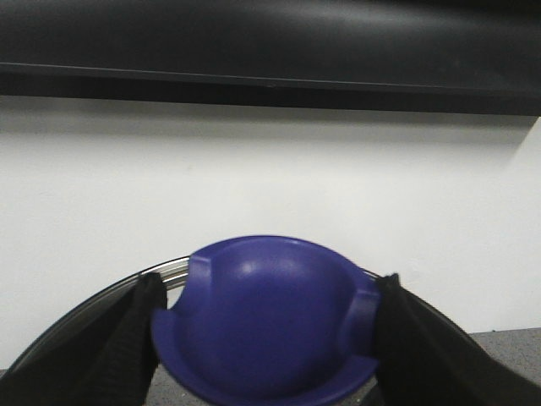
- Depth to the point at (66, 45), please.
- The depth is 0.291 meters.
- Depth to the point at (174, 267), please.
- The depth is 0.190 meters.
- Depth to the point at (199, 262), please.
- The depth is 0.124 meters.
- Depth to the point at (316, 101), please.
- The depth is 0.331 meters.
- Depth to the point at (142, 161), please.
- The depth is 0.383 meters.
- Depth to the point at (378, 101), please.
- The depth is 0.342 meters.
